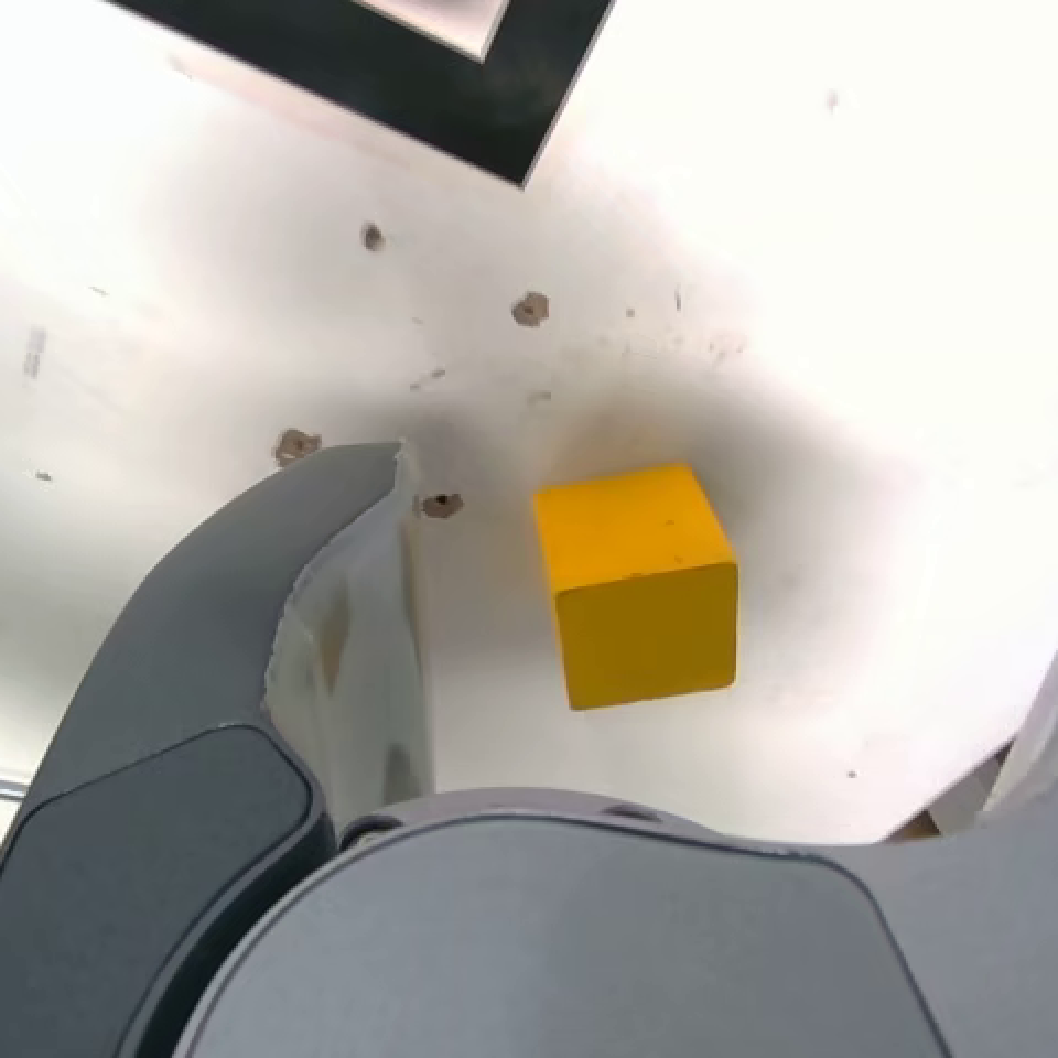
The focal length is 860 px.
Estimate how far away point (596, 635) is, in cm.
19.2
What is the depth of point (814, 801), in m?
0.29
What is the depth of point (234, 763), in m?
0.07
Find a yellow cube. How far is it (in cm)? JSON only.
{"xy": [642, 567], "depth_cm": 18.6}
